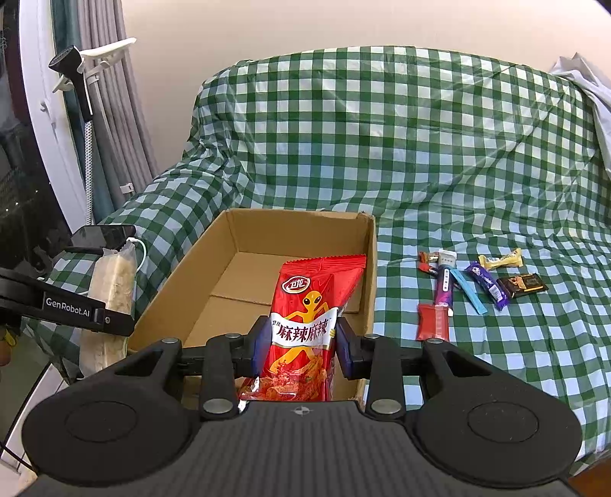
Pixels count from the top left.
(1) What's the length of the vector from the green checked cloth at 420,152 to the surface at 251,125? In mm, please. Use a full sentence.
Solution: distance from the green checked cloth at 420,152 to the surface at 251,125 is roughly 431 millimetres
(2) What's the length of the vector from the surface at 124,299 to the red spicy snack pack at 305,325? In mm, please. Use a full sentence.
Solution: distance from the surface at 124,299 to the red spicy snack pack at 305,325 is roughly 162 millimetres
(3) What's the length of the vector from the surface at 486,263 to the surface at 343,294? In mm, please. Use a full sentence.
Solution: distance from the surface at 486,263 to the surface at 343,294 is roughly 475 millimetres
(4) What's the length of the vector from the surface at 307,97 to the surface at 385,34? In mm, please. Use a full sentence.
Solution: distance from the surface at 307,97 to the surface at 385,34 is roughly 329 millimetres
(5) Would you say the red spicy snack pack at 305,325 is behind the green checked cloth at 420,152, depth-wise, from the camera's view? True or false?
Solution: false
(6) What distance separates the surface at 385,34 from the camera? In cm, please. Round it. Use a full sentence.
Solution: From the viewpoint of this photo, the surface at 385,34 is 61 centimetres away.
